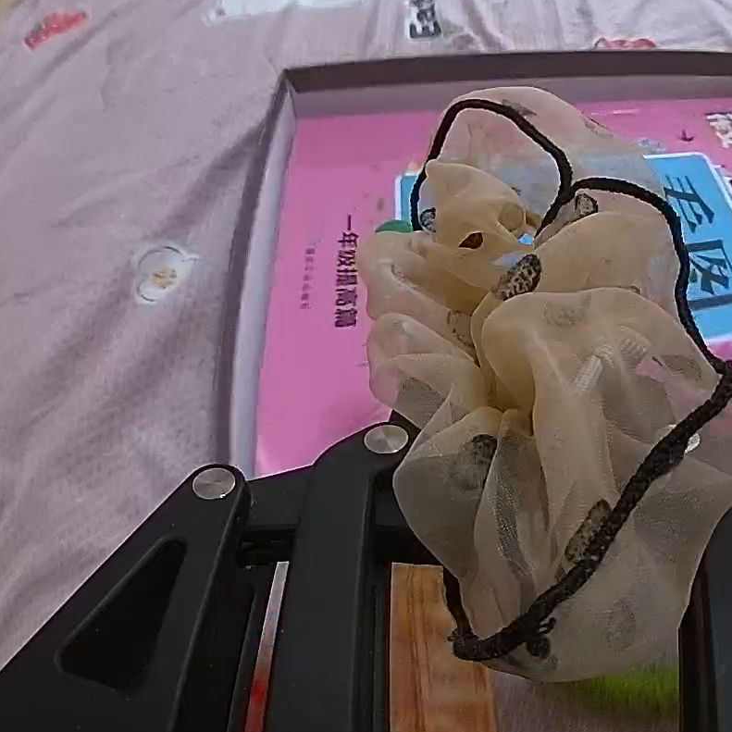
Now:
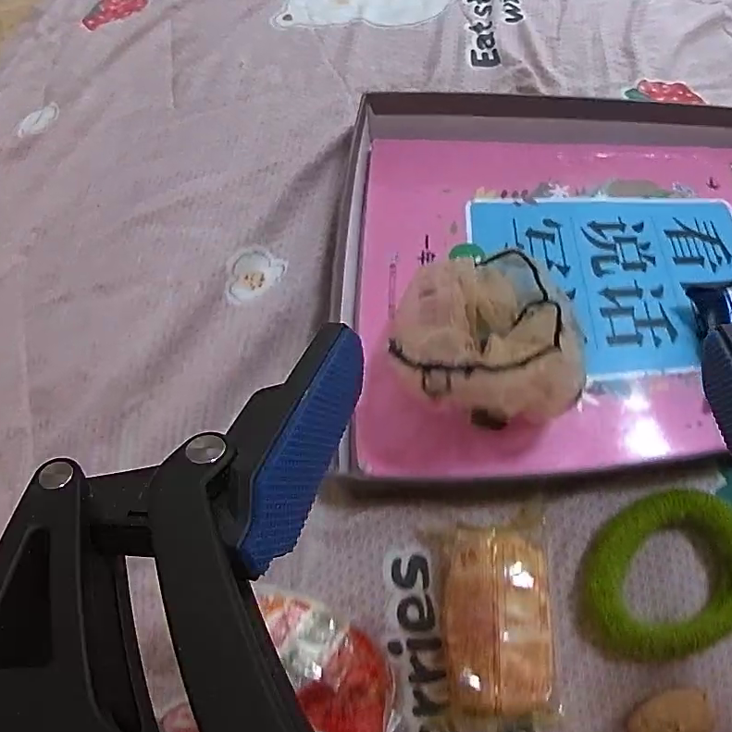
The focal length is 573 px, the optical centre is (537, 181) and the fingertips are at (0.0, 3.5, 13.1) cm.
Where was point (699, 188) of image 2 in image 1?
[669, 142]
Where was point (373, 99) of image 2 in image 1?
[294, 75]
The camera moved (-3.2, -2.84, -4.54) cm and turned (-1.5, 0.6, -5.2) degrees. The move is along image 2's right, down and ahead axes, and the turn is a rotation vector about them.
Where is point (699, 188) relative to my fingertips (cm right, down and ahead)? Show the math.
In image 1: (669, 142)
Lens distortion: small
Corrected for the turn = (669, 142) rotated by (1.5, -0.6, 5.2) degrees = (667, 139)
Parallax in y = 139 - 188 = -49 px
Pixels from centre = 139 - 181 = -42 px
Depth = (focal length * move down - pixels from centre * move ahead) / parallax = (573 * (-2.84) - (-42) * (-4.54)) / (-49) = (-1627.32 - 190.68) / (-49) = -1818 / (-49) = 37.1 cm
Right of the camera ≈ 10.7 cm
Down from the camera ≈ 0.5 cm
Offset = (right, down, depth) - fingertips = (10.7, 0.5, 37.1) - (0.0, 3.5, 13.1) = (10.7, -3.0, 24.0) cm
Between the fingers? no
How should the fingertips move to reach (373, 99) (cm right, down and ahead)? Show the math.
In image 1: (294, 75)
Lens distortion: too large to triangulate
Estimated depth ≈ 33.6 cm
Right of the camera ≈ -10.0 cm
Down from the camera ≈ -5.0 cm
Offset = (right, down, depth) - fingertips = (-10.0, -5.0, 33.6) - (0.0, 3.5, 13.1) = (-10.0, -8.5, 20.5) cm
Between the fingers? no
